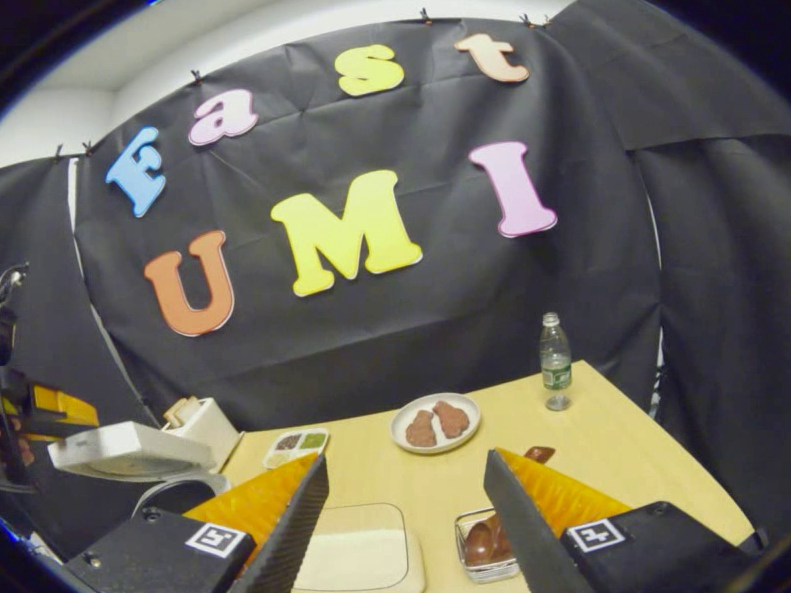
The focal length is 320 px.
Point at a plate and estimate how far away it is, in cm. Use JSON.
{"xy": [458, 399], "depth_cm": 74.3}
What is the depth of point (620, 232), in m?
0.759
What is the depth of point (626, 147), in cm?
65.0
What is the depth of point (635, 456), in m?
0.406
